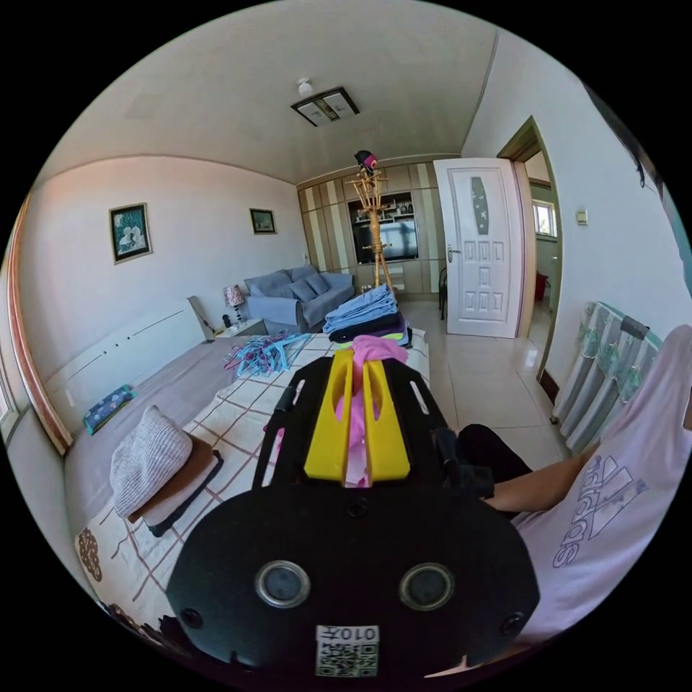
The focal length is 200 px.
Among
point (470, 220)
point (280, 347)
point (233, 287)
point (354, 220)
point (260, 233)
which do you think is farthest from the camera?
point (354, 220)

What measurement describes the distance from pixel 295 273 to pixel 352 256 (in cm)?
150.4

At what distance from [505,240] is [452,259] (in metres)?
0.789

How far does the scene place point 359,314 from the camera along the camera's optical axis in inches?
45.37

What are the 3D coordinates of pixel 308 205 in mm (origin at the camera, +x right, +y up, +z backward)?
(-984, 3675, -4196)

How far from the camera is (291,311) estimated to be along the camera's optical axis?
8.670 ft

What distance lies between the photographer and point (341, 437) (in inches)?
2.92

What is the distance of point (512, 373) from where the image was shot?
70.01 inches

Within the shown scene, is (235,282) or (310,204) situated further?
(310,204)

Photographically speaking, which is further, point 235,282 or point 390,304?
point 235,282

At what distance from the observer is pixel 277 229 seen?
3665 millimetres

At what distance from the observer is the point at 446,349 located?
2475 millimetres

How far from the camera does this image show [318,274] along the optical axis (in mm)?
4442

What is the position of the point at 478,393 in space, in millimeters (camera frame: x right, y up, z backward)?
(1234, -389, -1667)

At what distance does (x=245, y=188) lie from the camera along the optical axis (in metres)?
2.741

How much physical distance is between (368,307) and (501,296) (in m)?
2.320

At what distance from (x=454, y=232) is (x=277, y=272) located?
3.015 metres

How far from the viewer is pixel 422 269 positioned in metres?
4.122

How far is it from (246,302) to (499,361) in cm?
361.9

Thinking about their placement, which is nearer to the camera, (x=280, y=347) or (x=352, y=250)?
(x=280, y=347)

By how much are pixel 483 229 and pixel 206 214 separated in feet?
12.903

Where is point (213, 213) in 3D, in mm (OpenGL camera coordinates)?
(-2124, 2191, -2308)

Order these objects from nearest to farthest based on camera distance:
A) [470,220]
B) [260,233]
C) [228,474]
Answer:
[228,474], [470,220], [260,233]
